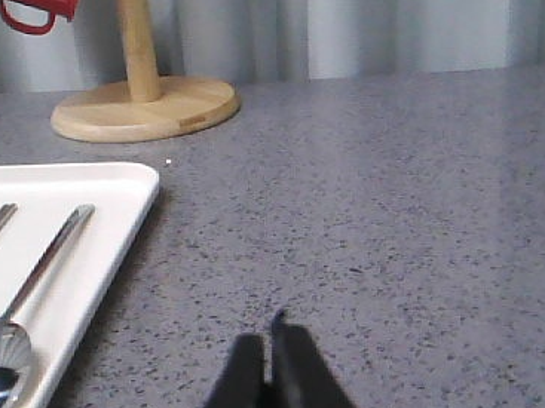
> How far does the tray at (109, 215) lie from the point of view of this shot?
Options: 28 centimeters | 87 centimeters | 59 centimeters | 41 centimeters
41 centimeters
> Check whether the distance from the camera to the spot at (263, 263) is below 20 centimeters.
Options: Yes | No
No
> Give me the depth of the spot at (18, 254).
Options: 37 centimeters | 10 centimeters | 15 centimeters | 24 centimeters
37 centimeters
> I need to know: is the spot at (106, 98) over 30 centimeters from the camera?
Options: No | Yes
Yes
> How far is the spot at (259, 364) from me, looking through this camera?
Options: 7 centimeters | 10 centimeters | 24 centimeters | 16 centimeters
10 centimeters
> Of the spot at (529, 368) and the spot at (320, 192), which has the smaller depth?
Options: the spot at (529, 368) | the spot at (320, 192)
the spot at (529, 368)
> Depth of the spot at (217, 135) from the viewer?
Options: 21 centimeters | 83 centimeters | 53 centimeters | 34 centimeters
53 centimeters
